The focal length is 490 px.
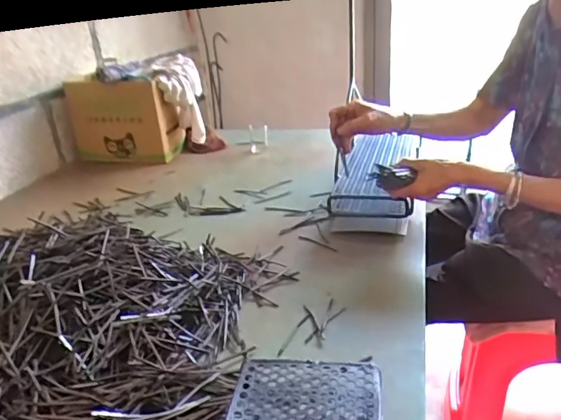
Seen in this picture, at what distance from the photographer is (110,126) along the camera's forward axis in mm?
1502

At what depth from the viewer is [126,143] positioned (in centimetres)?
151.1

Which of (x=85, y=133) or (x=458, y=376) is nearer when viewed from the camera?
(x=458, y=376)

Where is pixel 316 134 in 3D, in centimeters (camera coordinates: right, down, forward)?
(11.7, -24.8, 161.9)

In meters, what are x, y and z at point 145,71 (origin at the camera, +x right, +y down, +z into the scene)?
(-0.395, -0.406, 1.444)

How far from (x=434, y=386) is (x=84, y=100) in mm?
1309

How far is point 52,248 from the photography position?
749mm

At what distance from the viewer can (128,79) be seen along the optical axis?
1.419 meters

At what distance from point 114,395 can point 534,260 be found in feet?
2.377

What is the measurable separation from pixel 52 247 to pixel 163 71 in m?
0.821

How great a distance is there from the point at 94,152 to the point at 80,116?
11.5cm

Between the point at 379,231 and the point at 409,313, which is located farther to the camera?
the point at 379,231

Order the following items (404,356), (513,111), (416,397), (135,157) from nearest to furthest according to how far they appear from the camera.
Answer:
(416,397)
(404,356)
(513,111)
(135,157)

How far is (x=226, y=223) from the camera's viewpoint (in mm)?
1083

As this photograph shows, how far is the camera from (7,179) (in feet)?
4.496

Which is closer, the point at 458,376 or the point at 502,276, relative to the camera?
the point at 502,276

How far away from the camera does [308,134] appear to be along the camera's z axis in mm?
1650

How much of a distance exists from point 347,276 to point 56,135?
1155mm

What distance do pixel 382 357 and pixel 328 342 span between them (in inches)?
3.04

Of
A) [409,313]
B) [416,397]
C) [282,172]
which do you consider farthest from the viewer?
[282,172]

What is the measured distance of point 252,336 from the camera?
702 millimetres

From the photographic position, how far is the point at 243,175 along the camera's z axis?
1.389m

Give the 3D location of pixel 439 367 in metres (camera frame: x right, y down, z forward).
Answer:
(0.437, 0.432, 1.355)
